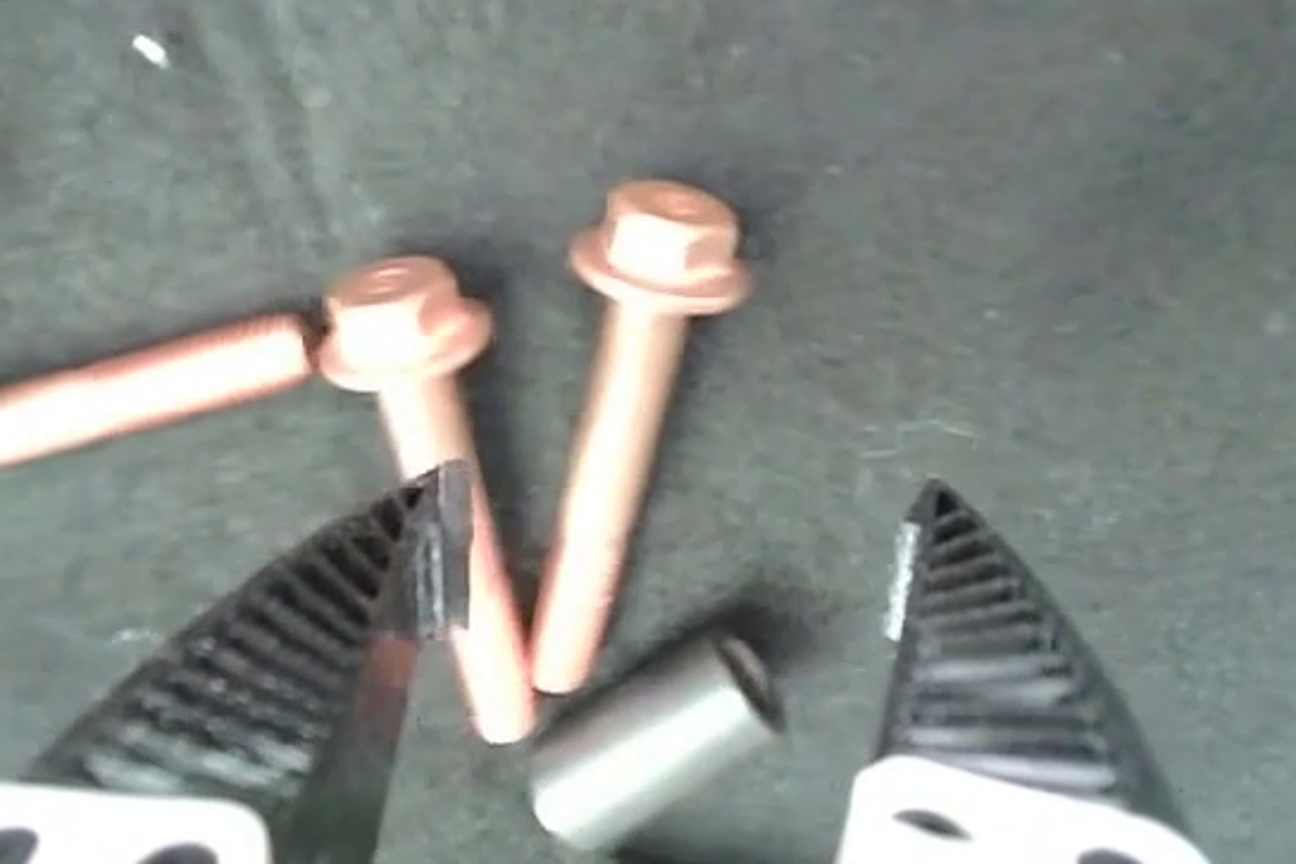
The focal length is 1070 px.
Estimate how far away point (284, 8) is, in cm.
12.0
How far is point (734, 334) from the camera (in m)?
0.141
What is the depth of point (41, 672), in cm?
15.9
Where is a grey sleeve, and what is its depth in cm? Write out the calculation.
Pixel: (653, 748)
Edge pixels: (537, 815), (763, 665)
Size in the image = √((763 − 537)² + (815 − 665)²) = 271 px
Physical size ≈ 4.1 cm
Depth = focal length × physical size / size in the image = 1070 × 4.1 / 271 = 16.2 cm
